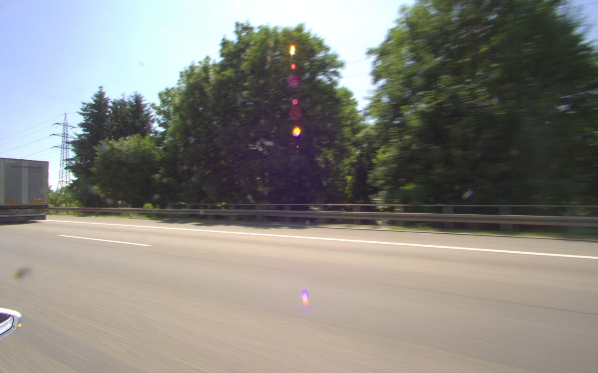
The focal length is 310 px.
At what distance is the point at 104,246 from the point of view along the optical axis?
32.8 ft

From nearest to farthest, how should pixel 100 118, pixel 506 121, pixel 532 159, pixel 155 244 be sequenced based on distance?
pixel 155 244 → pixel 532 159 → pixel 506 121 → pixel 100 118

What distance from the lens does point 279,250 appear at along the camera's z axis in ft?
29.8

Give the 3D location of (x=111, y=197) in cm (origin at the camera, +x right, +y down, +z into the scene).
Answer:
(-1906, 106, 3160)

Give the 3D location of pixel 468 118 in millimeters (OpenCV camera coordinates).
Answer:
(7793, -2979, 14403)

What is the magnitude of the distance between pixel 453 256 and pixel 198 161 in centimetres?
2437

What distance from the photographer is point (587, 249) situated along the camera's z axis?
897 cm

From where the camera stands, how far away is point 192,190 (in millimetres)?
26041

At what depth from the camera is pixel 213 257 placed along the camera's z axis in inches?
310

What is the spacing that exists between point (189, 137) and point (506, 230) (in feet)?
83.3

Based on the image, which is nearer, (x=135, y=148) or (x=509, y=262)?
(x=509, y=262)

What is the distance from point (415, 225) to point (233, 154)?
1727 cm

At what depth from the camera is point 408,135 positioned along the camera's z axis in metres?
16.3

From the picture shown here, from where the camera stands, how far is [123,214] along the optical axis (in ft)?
82.1

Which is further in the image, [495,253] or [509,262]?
[495,253]

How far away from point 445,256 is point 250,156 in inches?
751

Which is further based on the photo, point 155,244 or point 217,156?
point 217,156

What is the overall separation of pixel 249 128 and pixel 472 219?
16836 millimetres

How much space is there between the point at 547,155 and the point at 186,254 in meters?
17.7

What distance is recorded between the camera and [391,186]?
18.1 m

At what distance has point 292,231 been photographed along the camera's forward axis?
556 inches

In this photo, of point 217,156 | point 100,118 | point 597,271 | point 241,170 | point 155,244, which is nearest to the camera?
point 597,271

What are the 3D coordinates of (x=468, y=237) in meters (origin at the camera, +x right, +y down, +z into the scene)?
(6.28, 1.83, 11.56)
